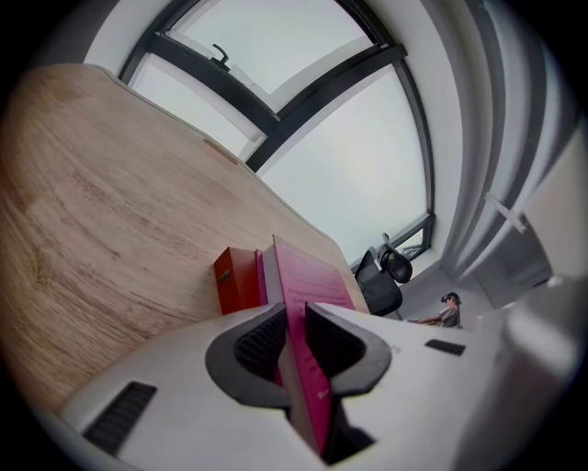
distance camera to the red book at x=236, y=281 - 11 cm
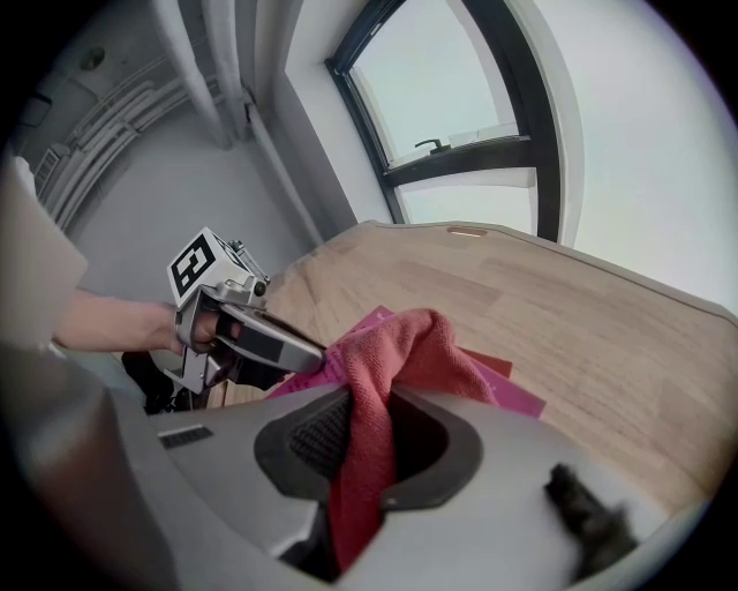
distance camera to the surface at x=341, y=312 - 33 cm
